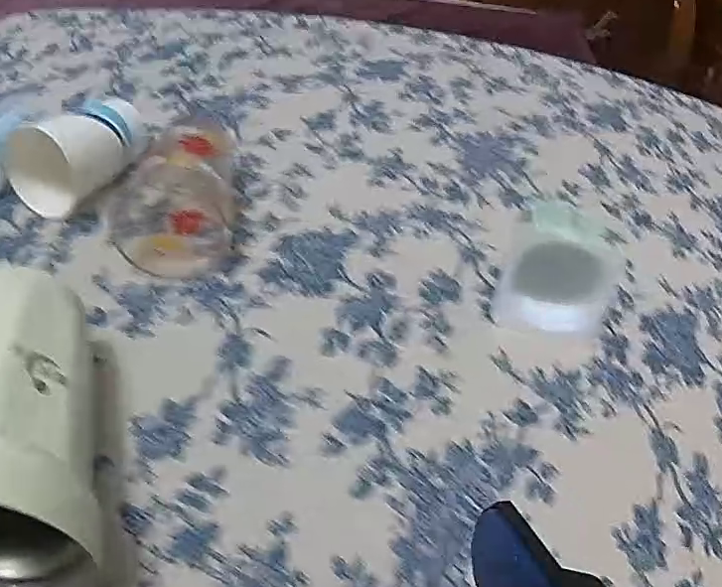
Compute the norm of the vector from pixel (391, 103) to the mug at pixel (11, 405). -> 42.9 centimeters
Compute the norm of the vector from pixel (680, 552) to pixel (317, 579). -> 17.3 centimeters
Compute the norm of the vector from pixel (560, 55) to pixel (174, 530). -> 103.6 centimeters
